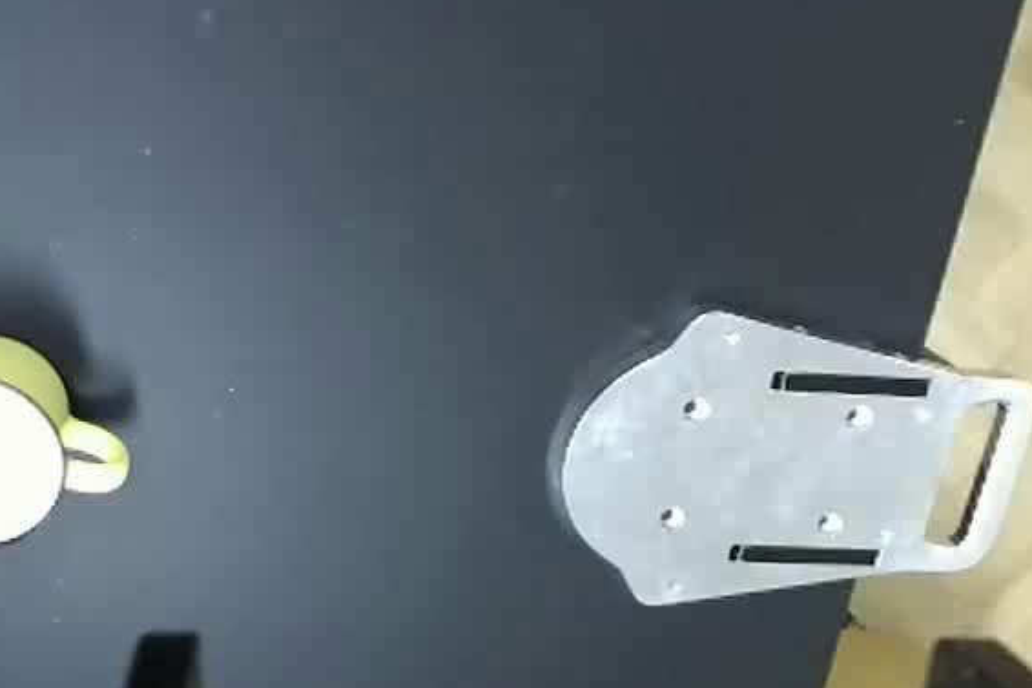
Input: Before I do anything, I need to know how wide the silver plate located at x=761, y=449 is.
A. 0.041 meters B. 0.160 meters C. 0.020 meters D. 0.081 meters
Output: B
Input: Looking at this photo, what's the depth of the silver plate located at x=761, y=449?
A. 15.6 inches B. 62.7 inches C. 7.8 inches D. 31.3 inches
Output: D
